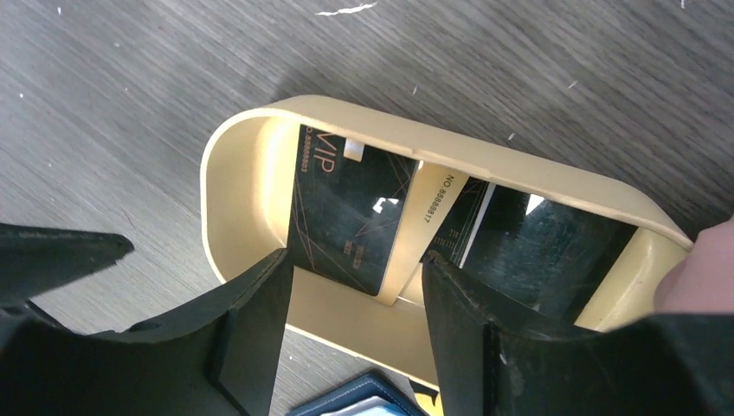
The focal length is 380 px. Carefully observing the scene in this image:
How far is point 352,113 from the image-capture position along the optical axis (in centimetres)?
14.0

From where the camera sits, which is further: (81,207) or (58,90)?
(81,207)

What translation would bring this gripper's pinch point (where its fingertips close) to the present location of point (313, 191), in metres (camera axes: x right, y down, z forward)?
(-0.020, -0.028, 0.028)

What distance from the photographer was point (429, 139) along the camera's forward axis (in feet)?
0.429

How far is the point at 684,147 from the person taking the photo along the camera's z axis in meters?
0.131

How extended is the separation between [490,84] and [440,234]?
0.066m

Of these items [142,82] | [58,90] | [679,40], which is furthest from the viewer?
[58,90]

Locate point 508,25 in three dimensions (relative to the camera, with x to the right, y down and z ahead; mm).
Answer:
(52, -67, 133)

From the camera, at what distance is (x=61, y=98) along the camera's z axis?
0.722 ft

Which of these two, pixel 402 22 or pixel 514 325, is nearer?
pixel 514 325

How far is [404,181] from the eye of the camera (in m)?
0.161

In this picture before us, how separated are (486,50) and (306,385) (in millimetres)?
237

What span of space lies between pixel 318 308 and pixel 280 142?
0.270 feet

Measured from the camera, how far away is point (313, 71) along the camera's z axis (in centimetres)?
16.3

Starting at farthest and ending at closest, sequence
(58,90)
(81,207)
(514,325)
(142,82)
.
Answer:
(81,207), (58,90), (142,82), (514,325)

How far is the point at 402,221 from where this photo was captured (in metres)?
0.171

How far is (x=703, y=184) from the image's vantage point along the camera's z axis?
5.28 inches

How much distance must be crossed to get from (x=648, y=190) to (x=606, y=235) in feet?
0.074

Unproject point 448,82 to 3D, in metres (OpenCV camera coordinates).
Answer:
(0.034, -0.051, 0.147)

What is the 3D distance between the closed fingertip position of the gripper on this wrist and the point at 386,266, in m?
0.038

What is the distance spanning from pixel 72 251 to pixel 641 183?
9.10 inches

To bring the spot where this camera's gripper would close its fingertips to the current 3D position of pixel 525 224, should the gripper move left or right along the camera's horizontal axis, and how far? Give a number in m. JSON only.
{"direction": "right", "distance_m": 0.070}

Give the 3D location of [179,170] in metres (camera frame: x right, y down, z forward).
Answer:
(-0.105, -0.024, 0.215)

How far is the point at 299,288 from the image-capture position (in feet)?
0.630

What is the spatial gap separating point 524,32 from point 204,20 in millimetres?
137

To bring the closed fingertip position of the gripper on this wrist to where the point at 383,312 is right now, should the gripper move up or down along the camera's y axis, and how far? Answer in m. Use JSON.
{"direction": "down", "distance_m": 0.032}

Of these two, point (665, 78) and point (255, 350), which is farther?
point (665, 78)
